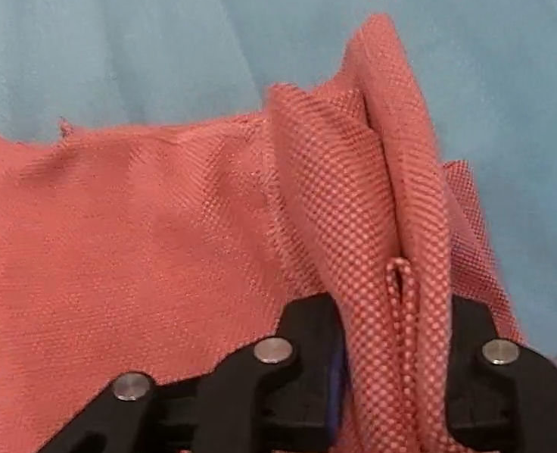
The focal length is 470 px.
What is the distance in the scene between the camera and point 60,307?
122 millimetres

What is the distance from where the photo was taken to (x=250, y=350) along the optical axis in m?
0.085

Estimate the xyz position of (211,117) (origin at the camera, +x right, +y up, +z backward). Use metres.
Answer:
(-0.026, 0.040, -0.172)

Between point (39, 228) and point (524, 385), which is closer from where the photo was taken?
point (524, 385)

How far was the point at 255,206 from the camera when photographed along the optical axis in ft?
0.481

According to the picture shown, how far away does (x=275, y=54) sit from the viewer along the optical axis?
0.186 metres

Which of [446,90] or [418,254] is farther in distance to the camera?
[446,90]

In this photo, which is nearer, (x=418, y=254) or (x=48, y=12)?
(x=418, y=254)

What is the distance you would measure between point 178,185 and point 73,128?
5.2 cm

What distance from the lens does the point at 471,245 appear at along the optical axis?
0.534ft

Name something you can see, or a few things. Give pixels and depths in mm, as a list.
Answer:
- coral cloth (118, 238): 136 mm

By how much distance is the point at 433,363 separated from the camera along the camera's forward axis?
0.079 metres

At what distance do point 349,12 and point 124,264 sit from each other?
0.151m

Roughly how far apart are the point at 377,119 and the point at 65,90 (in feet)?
0.415

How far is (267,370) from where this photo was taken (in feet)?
0.257

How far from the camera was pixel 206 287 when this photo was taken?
136 millimetres

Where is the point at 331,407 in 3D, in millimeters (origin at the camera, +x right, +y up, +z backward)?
(7, -30, -73)

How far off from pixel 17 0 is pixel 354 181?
186 millimetres
